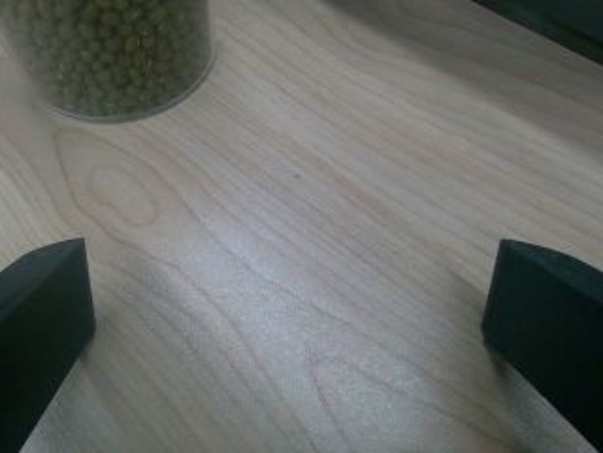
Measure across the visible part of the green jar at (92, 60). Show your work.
Actual size: about 5.2 cm
Opposite edges: (19, 60), (211, 60)
Apparent size = 211 - 19 = 192 px
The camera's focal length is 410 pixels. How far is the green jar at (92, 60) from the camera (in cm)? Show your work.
Distance from the camera = focal length * actual size / apparent size = 410 * 5.2 / 192 = 11.1 cm
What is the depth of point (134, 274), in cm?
9.8
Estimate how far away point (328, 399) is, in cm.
8.4
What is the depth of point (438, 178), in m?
0.108
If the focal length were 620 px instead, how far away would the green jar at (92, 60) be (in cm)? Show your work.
Distance from the camera = focal length * actual size / apparent size = 620 * 5.2 / 192 = 16.8 cm
